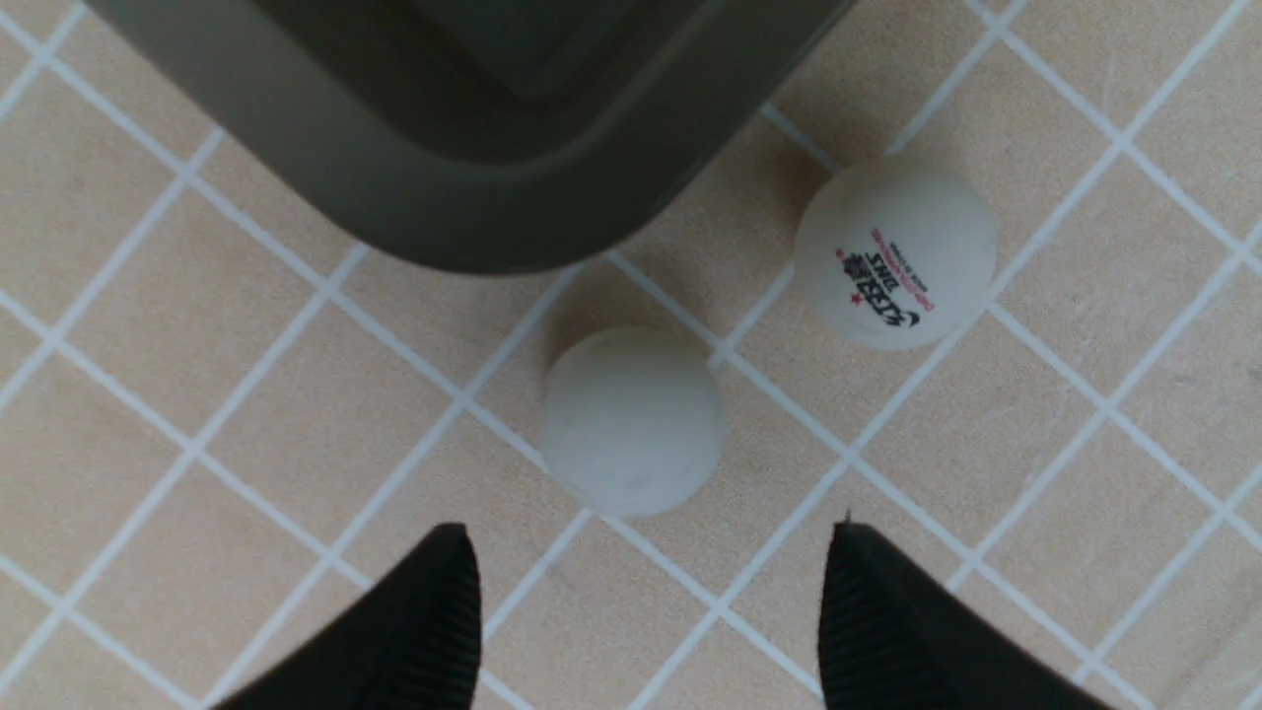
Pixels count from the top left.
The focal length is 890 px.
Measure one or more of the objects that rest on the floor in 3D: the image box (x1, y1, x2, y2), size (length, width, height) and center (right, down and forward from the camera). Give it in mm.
white ping pong ball: [794, 157, 998, 350]; [37, 37, 39]; [52, -21, 190] mm

